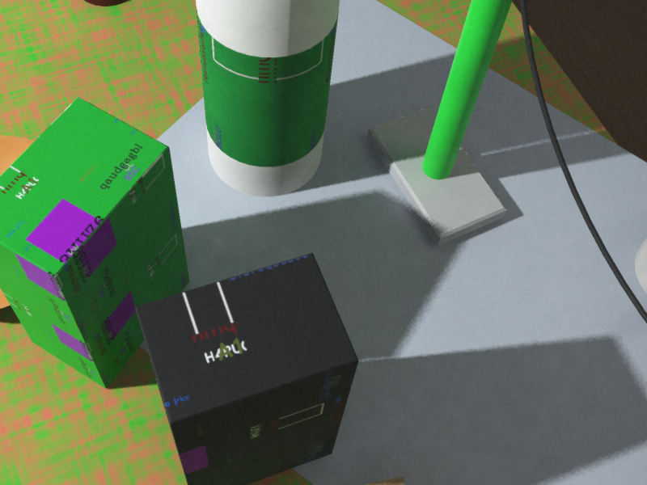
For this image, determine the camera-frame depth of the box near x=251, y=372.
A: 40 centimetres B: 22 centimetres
A
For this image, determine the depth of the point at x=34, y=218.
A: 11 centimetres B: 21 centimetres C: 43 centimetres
C
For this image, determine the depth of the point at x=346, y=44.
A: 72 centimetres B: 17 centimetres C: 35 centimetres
A
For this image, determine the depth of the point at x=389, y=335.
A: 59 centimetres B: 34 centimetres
A
